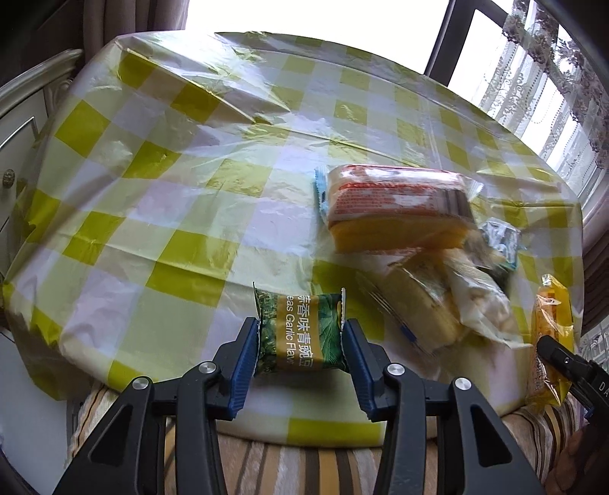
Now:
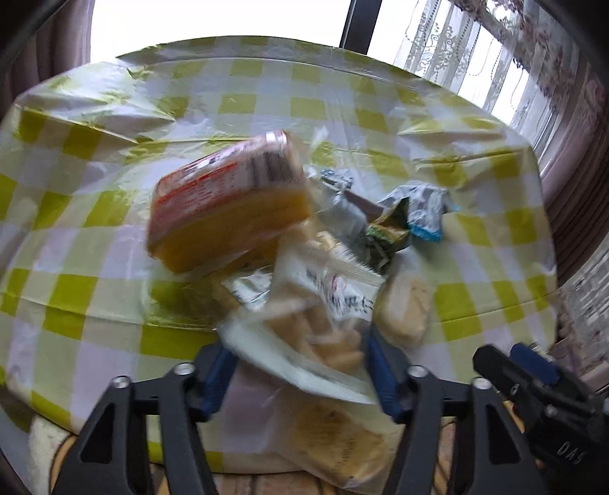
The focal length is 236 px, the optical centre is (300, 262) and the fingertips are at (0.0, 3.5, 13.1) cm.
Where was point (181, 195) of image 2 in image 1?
[379, 190]
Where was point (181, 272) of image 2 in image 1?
[340, 252]
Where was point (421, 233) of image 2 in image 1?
[507, 265]
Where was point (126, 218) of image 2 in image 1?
[264, 192]
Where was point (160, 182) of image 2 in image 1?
[343, 169]
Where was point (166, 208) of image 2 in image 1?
[362, 195]
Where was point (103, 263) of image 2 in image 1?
[244, 230]
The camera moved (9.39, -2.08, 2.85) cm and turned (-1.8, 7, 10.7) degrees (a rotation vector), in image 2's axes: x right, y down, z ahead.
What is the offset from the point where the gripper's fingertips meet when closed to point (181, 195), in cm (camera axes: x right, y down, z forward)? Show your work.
In image 1: (379, 190)
Lens distortion: too large to triangulate
Estimated depth ≈ 11.8 cm
Right of the camera ≈ -6.8 cm
Down from the camera ≈ -3.8 cm
Offset = (right, down, depth) - fingertips = (-6.8, -3.8, 11.8) - (0.0, 3.5, 13.1) = (-6.8, -7.3, -1.3) cm
Between the fingers? no
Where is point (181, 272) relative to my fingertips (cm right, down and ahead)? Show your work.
In image 1: (340, 252)
Lens distortion: too large to triangulate
Estimated depth ≈ 14.2 cm
Right of the camera ≈ -7.9 cm
Down from the camera ≈ 0.7 cm
Offset = (right, down, depth) - fingertips = (-7.9, 0.7, 14.2) - (0.0, 3.5, 13.1) = (-7.9, -2.8, 1.1) cm
Between the fingers? no
